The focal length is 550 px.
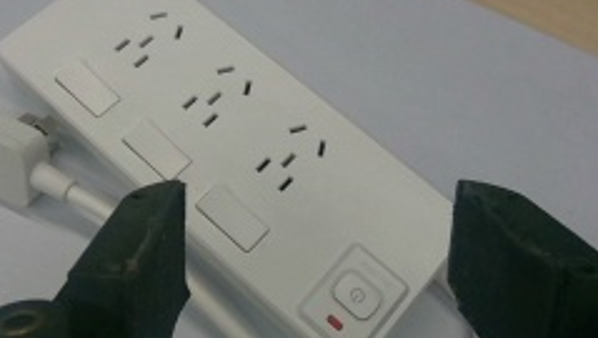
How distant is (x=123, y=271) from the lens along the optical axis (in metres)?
0.070

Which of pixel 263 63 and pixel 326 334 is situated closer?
pixel 326 334

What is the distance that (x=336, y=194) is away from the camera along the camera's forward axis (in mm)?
231

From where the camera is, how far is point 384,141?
273mm

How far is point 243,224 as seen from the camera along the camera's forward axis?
22.0 centimetres

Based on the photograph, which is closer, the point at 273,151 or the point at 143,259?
the point at 143,259

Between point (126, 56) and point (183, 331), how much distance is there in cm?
12.6

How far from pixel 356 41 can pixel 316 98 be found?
0.064 meters

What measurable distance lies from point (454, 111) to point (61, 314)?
0.817 ft

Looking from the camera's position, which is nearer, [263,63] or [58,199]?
[58,199]

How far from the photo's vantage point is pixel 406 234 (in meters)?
0.227

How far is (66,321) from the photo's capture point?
6.6 centimetres

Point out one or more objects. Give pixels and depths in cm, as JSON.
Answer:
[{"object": "power strip", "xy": [241, 153], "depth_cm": 23.3}]

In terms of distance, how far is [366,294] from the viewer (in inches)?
8.37

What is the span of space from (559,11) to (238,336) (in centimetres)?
28.2

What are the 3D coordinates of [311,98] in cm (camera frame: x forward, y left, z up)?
(24.9, -0.5, 3.2)

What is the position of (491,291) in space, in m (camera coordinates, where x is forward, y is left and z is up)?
(0.088, -0.031, -0.020)

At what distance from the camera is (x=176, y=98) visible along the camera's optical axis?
0.241m
